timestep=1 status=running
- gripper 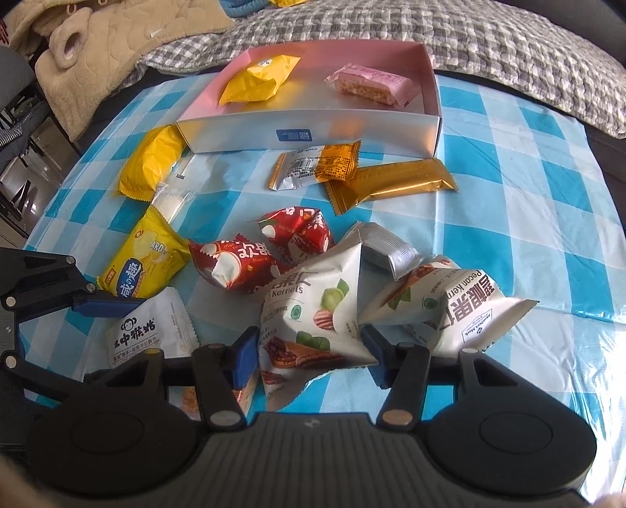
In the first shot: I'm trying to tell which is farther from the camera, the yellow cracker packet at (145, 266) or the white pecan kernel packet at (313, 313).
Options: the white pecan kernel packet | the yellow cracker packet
the yellow cracker packet

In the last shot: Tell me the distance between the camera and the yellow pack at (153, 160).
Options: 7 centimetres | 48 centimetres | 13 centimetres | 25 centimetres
25 centimetres

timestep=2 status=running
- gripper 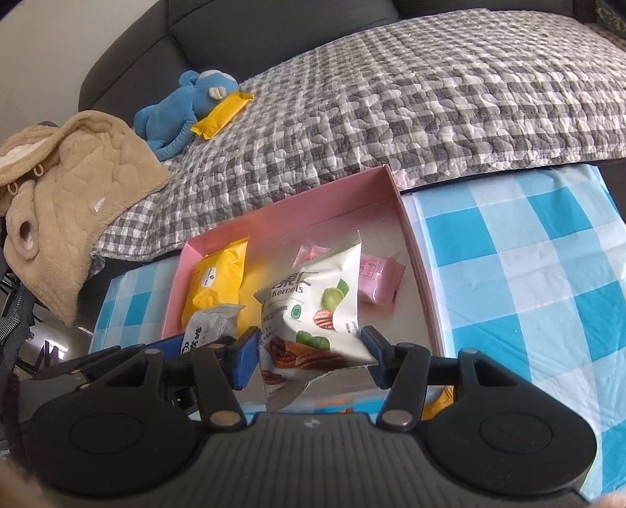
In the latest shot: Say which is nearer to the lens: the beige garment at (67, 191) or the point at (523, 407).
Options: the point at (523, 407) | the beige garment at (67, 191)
the point at (523, 407)

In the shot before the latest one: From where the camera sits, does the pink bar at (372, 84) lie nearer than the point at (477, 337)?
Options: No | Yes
No

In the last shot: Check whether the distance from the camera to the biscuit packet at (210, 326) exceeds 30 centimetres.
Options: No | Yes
No

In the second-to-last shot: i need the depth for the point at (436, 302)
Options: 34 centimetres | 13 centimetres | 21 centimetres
13 centimetres

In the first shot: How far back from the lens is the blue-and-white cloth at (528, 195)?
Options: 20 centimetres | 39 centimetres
20 centimetres

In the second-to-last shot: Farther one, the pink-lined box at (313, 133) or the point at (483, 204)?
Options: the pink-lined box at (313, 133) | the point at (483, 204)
the pink-lined box at (313, 133)

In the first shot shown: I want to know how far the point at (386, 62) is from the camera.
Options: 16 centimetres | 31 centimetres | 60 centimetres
31 centimetres

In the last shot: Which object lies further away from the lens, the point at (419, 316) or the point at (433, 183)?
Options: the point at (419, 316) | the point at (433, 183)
the point at (433, 183)

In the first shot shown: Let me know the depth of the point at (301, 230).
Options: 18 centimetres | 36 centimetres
18 centimetres

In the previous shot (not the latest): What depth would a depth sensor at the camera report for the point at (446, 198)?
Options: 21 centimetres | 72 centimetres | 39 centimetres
21 centimetres

